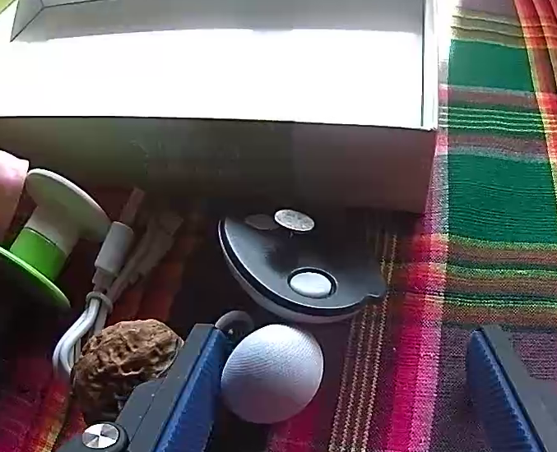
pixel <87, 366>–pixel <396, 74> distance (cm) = 15.5
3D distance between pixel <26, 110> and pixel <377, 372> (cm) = 19.6
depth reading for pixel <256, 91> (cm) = 19.8
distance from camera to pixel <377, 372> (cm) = 12.5
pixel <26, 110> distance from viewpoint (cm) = 21.7
